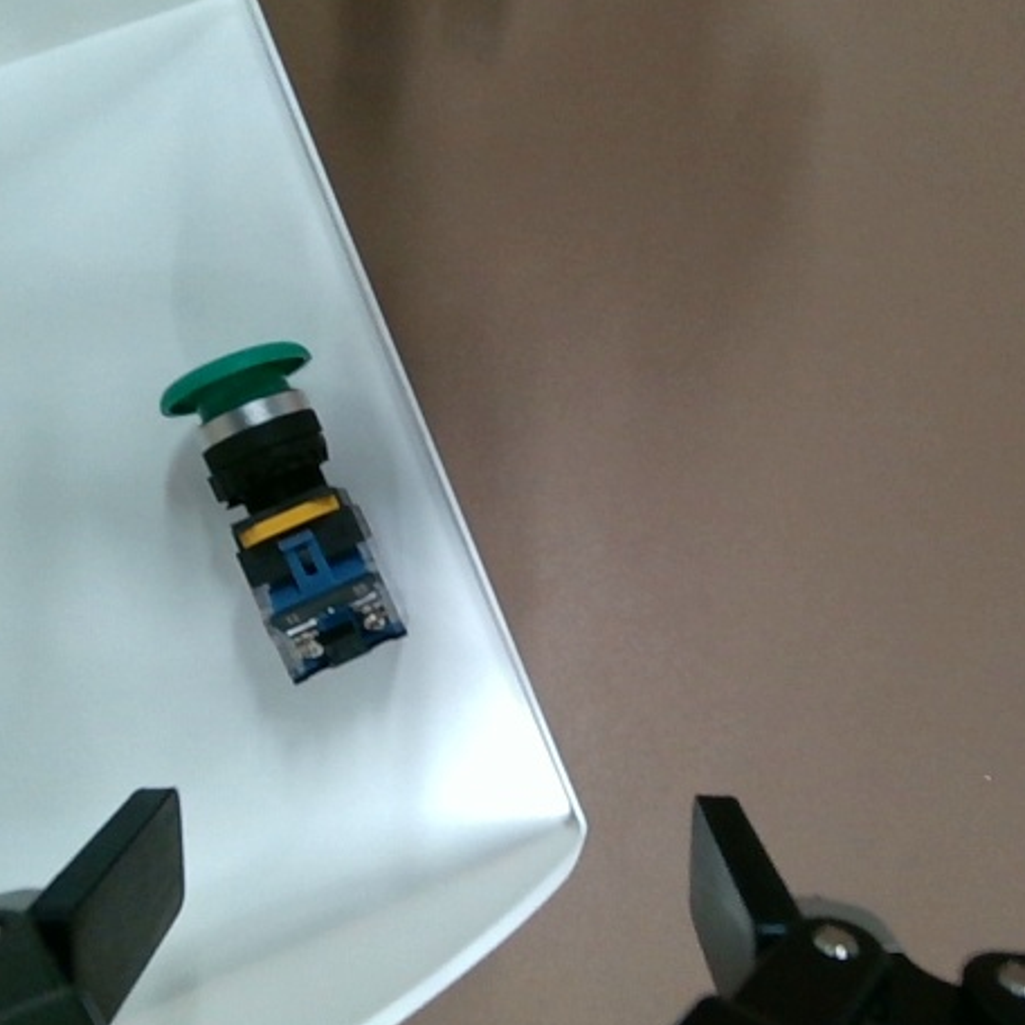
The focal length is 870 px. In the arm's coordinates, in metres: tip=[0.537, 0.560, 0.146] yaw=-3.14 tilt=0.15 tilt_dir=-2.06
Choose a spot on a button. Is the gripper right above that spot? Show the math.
Button: pixel (277, 506)
Where the gripper would land: (441, 714)
Gap right in the picture ≈ -0.038 m
Gap up in the picture ≈ 0.059 m
Picture right, in the arm's axes = (cos(yaw), sin(yaw)) = (cos(-3.14), sin(-3.14)) = (-1.000, -0.002)
Picture up, in the arm's axes = (-sin(yaw), cos(yaw)) = (0.002, -1.000)
Move = gap right · picture right + gap up · picture up = -0.038 · (-1.000, -0.002) + 0.059 · (0.002, -1.000) = (0.038, -0.059) m
Target = tip + move = (0.537, 0.560) + (0.038, -0.059) = (0.575, 0.501) m
Length of the move = √(0.038² + (-0.059)²) = 0.070 m
Lined up (within 0.02 m)? 0.070 ≥ 0.02, so no
